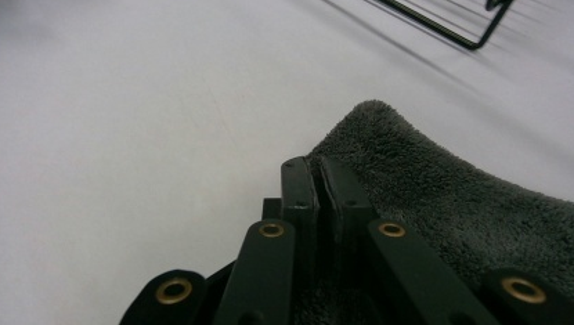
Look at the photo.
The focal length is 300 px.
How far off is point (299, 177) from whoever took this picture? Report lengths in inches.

approx. 3.5 in

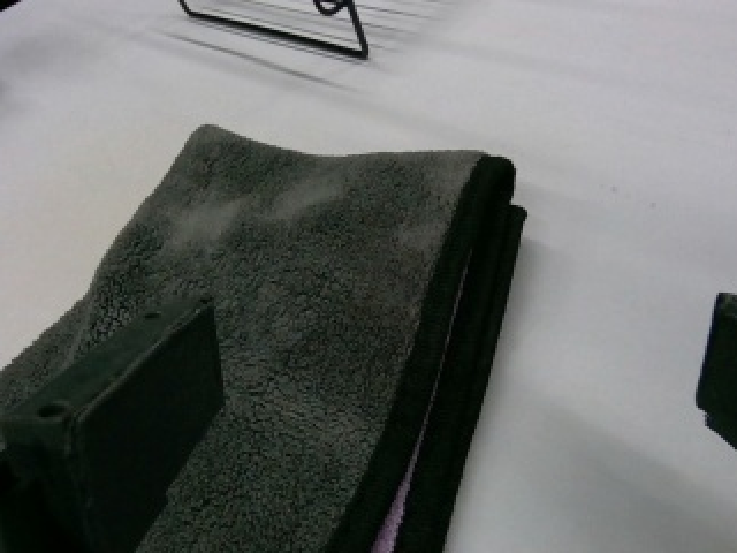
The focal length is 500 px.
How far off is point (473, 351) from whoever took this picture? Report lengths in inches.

approx. 5.6 in

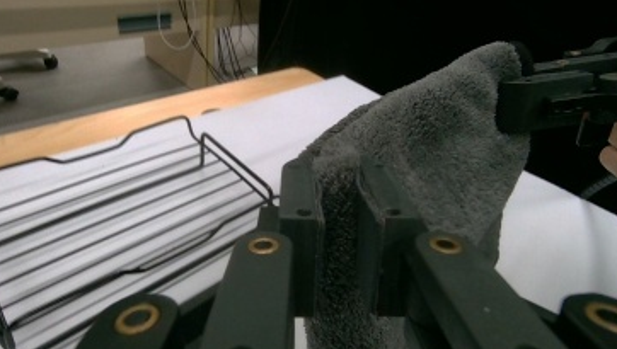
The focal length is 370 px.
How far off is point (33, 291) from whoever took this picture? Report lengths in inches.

approx. 10.0 in

